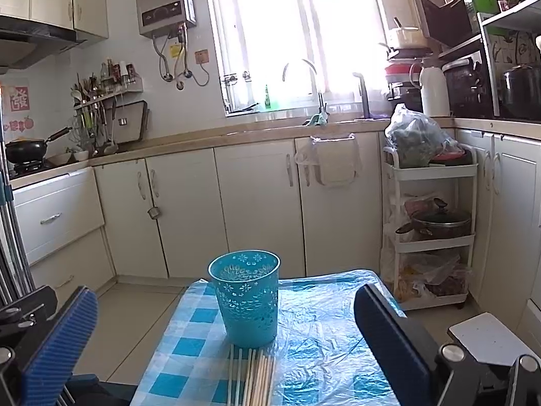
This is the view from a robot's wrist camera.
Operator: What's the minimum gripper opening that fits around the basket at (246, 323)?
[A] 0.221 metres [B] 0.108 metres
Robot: [B] 0.108 metres
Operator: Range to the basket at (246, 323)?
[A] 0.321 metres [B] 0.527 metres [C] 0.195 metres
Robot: [B] 0.527 metres
